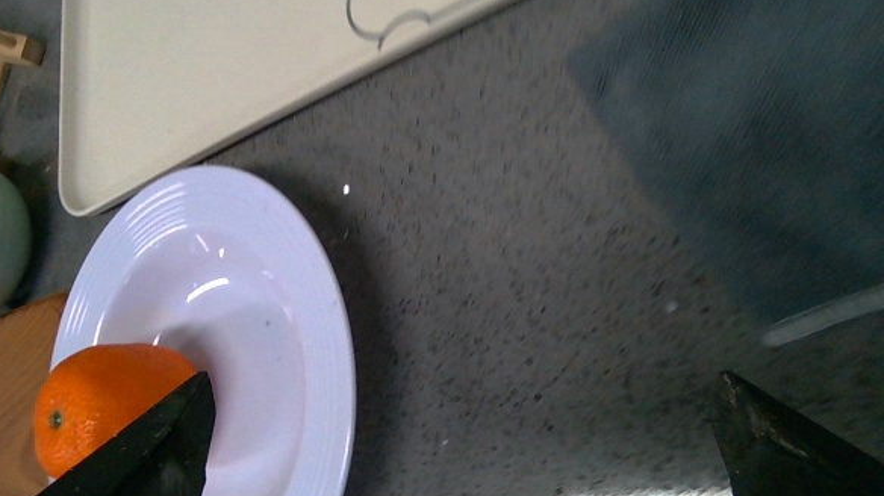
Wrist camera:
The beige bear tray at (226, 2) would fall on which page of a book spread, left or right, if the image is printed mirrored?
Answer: right
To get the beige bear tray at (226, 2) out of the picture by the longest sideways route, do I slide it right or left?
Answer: right
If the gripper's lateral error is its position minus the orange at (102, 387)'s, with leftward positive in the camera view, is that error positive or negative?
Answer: negative
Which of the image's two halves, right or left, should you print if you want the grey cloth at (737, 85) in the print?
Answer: right
